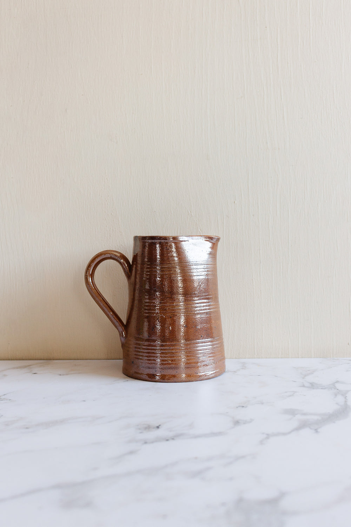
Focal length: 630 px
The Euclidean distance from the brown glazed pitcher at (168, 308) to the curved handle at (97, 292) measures 9.3cm.
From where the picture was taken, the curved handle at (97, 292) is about 73.2cm away.
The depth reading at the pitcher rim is 69.6cm.
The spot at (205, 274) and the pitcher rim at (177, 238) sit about 5.4cm from each other.
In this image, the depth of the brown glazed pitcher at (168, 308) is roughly 69.3cm.
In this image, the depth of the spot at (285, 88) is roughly 77.9cm.
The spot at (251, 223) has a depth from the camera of 78.6cm.
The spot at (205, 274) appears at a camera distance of 71.2cm.
